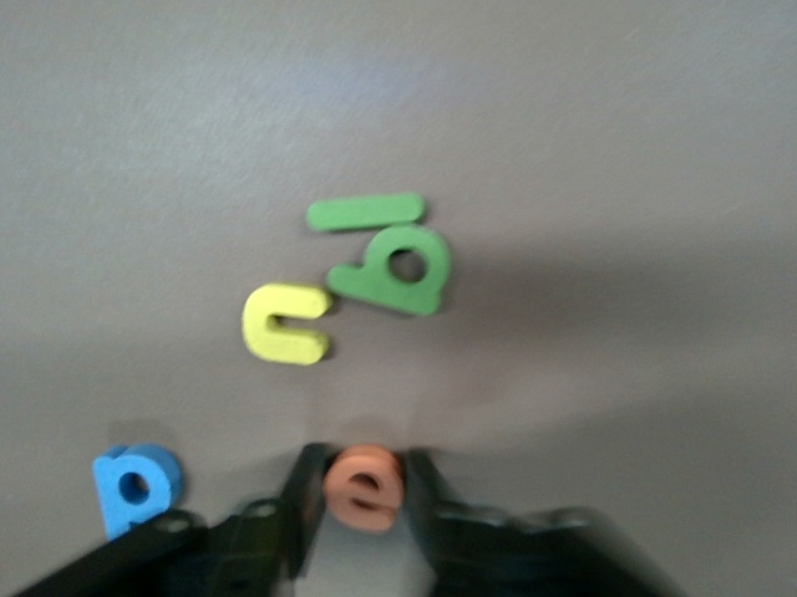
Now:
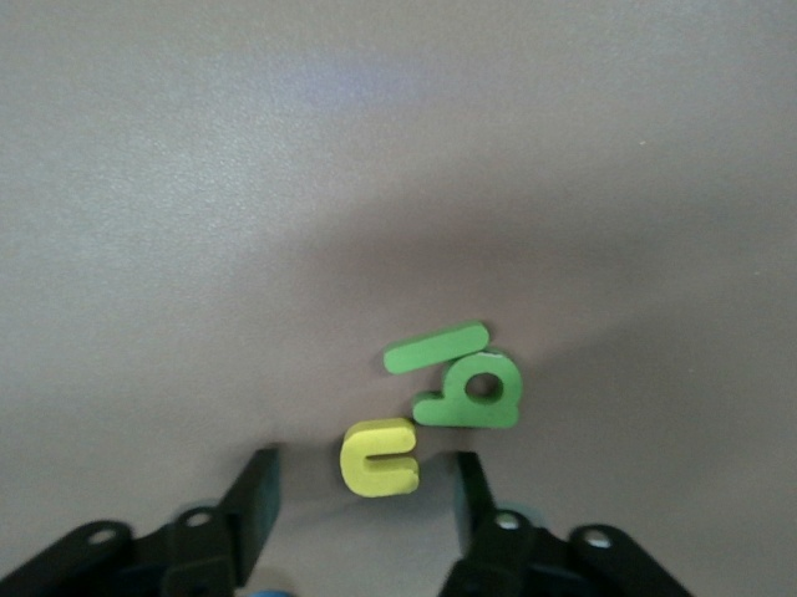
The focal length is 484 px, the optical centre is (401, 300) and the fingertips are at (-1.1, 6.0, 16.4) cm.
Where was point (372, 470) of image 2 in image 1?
[273, 331]
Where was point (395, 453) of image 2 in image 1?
[300, 318]
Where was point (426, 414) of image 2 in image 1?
[342, 281]
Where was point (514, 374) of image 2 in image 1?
[443, 256]
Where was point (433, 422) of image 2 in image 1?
[348, 292]
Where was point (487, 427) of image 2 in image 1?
[405, 310]
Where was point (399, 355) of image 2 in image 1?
[324, 209]
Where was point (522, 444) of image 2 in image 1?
[440, 339]
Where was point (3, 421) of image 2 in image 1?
out of view
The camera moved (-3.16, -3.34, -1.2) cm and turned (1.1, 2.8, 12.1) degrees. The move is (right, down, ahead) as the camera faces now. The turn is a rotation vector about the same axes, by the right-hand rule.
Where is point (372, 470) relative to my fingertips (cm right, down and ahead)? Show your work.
In image 1: (273, 331)
Lens distortion: small
With the camera's turn undone = (273, 331) rotated by (-1.1, -2.8, -12.1) degrees = (258, 370)
Parallax in x = 258 − 372 = -114 px
Pixels from centre = 258 − 401 = -143 px
Depth = (focal length × move right − pixels from centre × move ahead) ÷ parallax = (484 × (-3.16) − (-143) × (-1.2)) ÷ (-114) = (-1529.44 − 171.6) ÷ (-114) = -1701.04 ÷ (-114) = 14.9 cm
Right of the camera = (x − centre x) × depth ÷ focal length = (372 − 401) × 14.9 ÷ 484 = -0.9 cm
Down from the camera = (y − centre y) × depth ÷ focal length = (470 − 300) × 14.9 ÷ 484 = 5.2 cm
From the fingertips = (right, down, depth) − fingertips = (-0.9, 5.2, 14.9) − (-1.1, 6.0, 16.4) = (0.2, -0.8, -1.5) cm
Between the fingers? yes
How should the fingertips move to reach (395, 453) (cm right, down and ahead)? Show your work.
In image 1: (300, 318)
Lens distortion: small
With the camera's turn undone = (300, 318) rotated by (-1.1, -2.8, -12.1) degrees = (282, 351)
Parallax in x = 282 − 395 = -113 px
Pixels from centre = 282 − 401 = -119 px
Depth = (focal length × move right − pixels from centre × move ahead) ÷ parallax = (484 × (-3.16) − (-119) × (-1.2)) ÷ (-113) = (-1529.44 − 142.8) ÷ (-113) = -1672.24 ÷ (-113) = 14.8 cm
Right of the camera = (x − centre x) × depth ÷ focal length = (395 − 401) × 14.8 ÷ 484 = -0.2 cm
Down from the camera = (y − centre y) × depth ÷ focal length = (453 − 300) × 14.8 ÷ 484 = 4.7 cm
From the fingertips = (right, down, depth) − fingertips = (-0.2, 4.7, 14.8) − (-1.1, 6.0, 16.4) = (0.9, -1.3, -1.6) cm
Between the fingers? maybe
